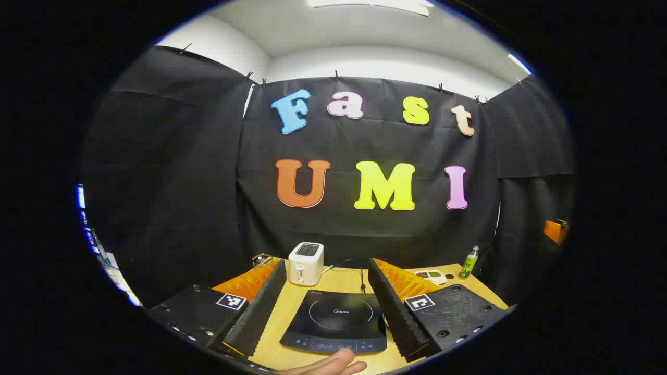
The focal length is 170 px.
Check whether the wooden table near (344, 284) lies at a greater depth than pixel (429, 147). Nope
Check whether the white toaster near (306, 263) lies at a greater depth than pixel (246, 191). Nope
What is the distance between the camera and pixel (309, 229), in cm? 89.8
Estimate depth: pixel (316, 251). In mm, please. 663
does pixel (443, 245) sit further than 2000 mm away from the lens Nope
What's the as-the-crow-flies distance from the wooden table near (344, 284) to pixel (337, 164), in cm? 69.8
